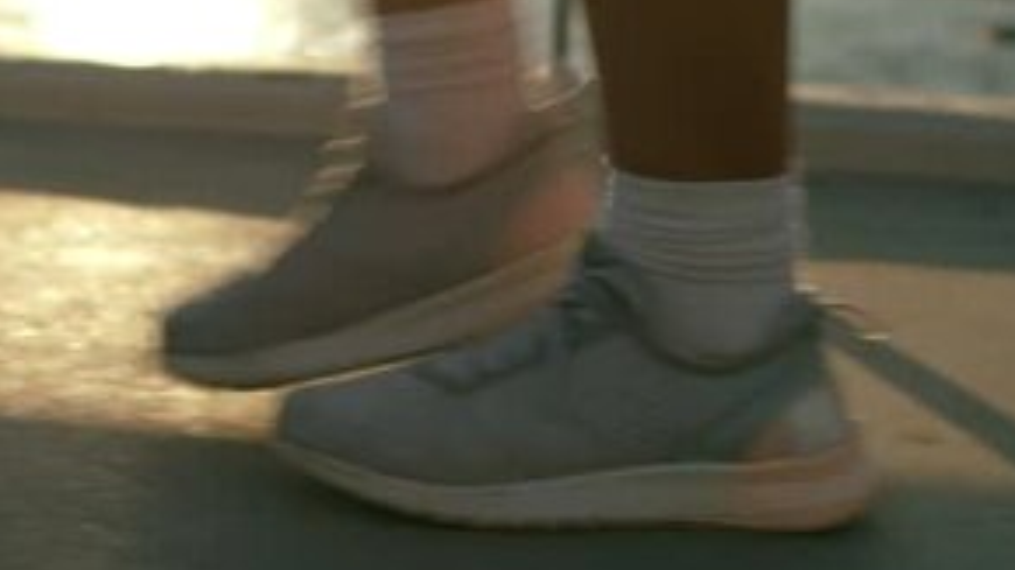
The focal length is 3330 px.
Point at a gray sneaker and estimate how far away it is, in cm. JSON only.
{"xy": [593, 424], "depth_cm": 150.6}
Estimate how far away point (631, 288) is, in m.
1.518
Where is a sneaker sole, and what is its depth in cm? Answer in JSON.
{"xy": [631, 491], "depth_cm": 150.5}
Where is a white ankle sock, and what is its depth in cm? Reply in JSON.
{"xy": [708, 257], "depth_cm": 150.0}
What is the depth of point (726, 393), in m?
1.506
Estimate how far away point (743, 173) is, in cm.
149.3
